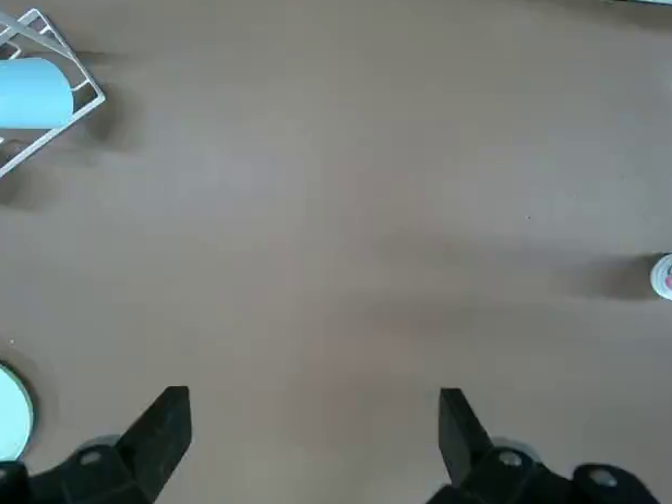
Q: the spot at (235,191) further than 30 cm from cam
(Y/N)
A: Y
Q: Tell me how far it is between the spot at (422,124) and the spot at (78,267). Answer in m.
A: It's about 0.52 m.
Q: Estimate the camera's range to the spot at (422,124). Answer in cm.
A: About 57 cm from the camera.
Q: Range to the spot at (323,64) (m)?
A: Somewhere near 0.57 m.
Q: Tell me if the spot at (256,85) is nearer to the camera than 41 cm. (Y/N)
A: N
